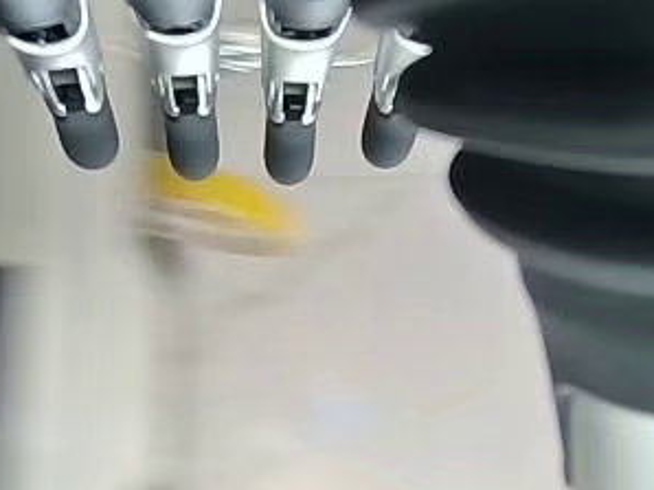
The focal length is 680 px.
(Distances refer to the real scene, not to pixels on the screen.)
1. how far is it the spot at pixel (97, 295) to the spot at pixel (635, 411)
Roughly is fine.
30 cm
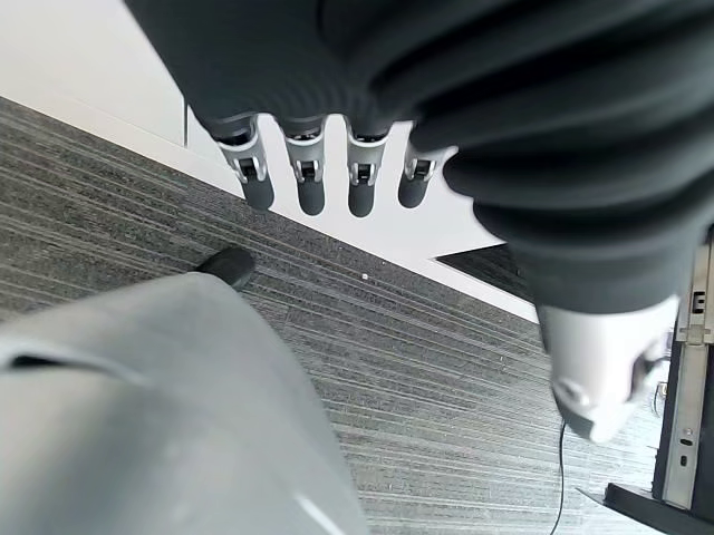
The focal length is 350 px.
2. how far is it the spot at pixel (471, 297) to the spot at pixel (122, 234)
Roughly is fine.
68 cm
